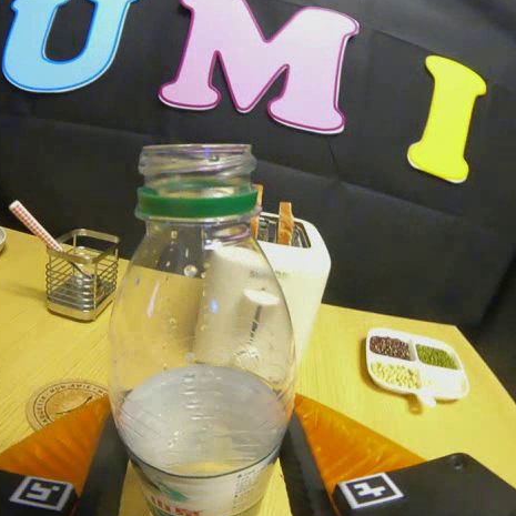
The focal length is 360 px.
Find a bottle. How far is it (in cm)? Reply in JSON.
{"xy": [199, 326], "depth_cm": 9.0}
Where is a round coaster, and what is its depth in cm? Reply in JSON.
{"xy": [60, 396], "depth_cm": 28.4}
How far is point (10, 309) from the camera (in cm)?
43.8
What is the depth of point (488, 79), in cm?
51.4
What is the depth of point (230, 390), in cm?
9.1
